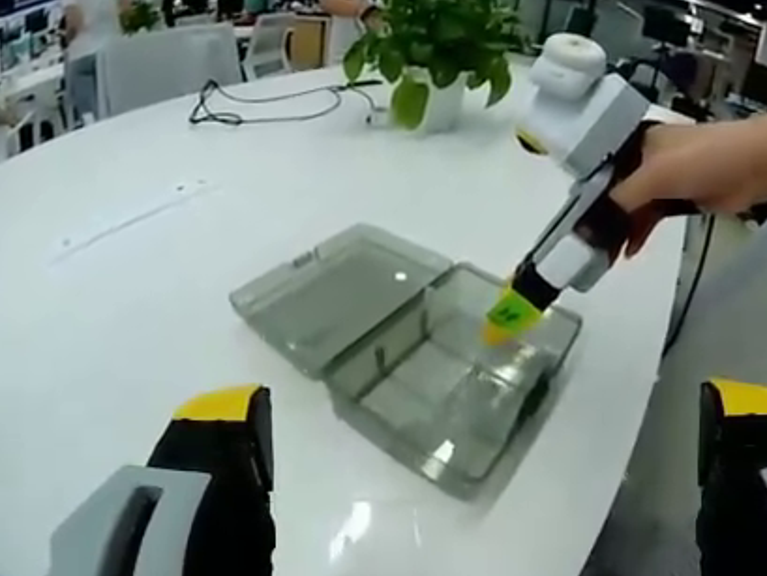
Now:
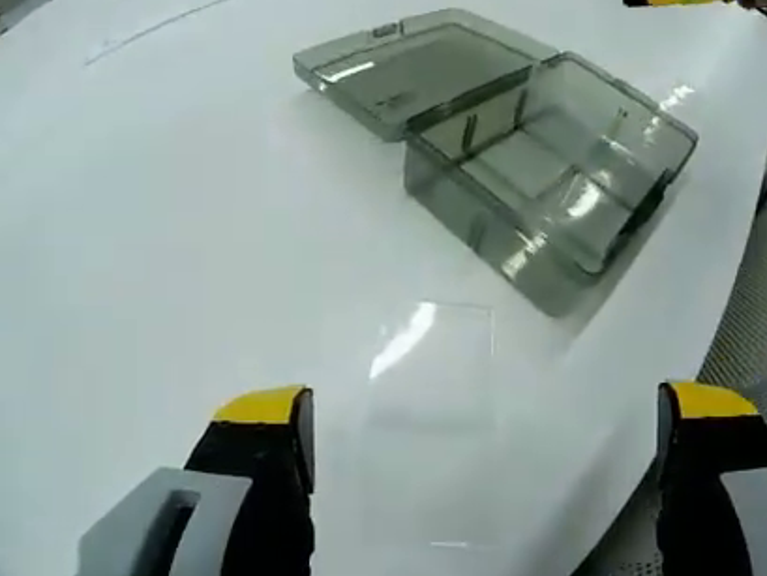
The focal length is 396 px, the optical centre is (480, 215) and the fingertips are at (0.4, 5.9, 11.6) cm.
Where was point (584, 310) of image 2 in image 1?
[491, 491]
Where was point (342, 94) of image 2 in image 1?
[271, 331]
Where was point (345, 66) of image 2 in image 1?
[273, 298]
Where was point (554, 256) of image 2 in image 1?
[451, 467]
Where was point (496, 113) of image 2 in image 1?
[401, 334]
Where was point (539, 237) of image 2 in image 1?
[444, 444]
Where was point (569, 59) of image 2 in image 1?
[462, 268]
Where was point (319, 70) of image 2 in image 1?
[251, 306]
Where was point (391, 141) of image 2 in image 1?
[313, 379]
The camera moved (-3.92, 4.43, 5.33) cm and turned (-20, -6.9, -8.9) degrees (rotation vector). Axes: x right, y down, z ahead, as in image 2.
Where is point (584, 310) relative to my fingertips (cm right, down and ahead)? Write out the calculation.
Match in image 1: (491, 491)
Lens distortion: too large to triangulate
Estimated depth ≈ 19.4 cm
Right of the camera ≈ 5.3 cm
Down from the camera ≈ 4.9 cm
Offset = (right, down, depth) - fingertips = (5.3, 4.9, 19.4) - (0.4, 5.9, 11.6) = (4.9, -1.0, 7.8) cm
Would closing now pinch that exact spot? no
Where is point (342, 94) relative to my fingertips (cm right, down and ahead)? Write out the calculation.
Match in image 1: (271, 331)
Lens distortion: too large to triangulate
Estimated depth ≈ 21.0 cm
Right of the camera ≈ -8.0 cm
Down from the camera ≈ -6.9 cm
Offset = (right, down, depth) - fingertips = (-8.0, -6.9, 21.0) - (0.4, 5.9, 11.6) = (-8.4, -12.8, 9.4) cm
Would closing now pinch that exact spot? no
